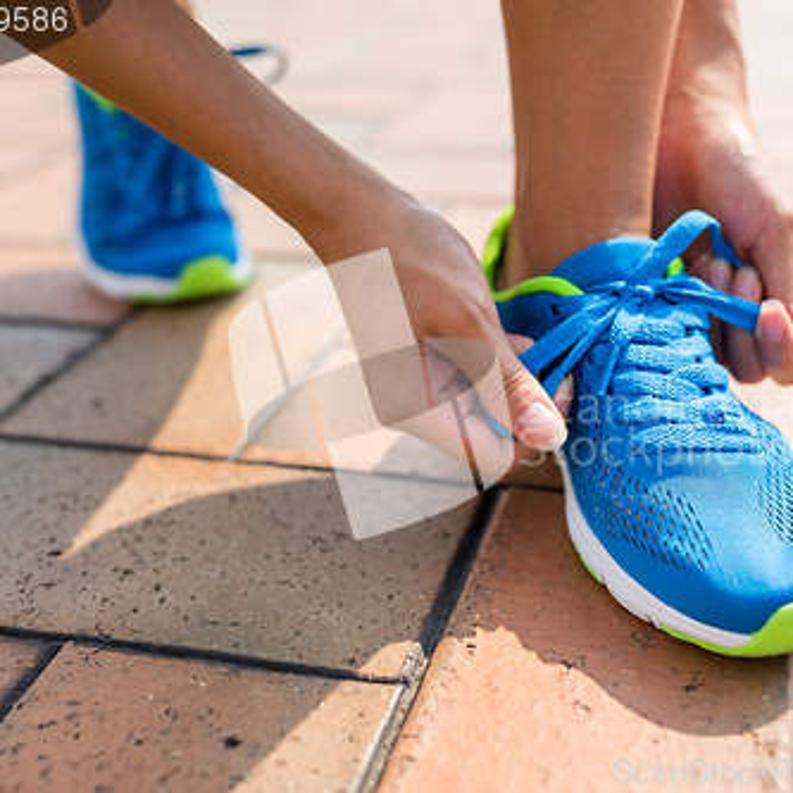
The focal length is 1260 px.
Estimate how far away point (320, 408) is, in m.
0.623
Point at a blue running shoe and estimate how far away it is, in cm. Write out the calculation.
Pixel: (675, 451)
Endpoints: (508, 217), (779, 651)
Apparent size = sqrt((779 - 508)^2 + (651 - 217)^2) = 512 px
Physical size: about 20.0 cm
Depth = focal length * physical size / apparent size = 1260 * 20.0 / 512 = 49.2 cm
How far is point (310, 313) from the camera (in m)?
0.727
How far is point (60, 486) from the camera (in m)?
0.573
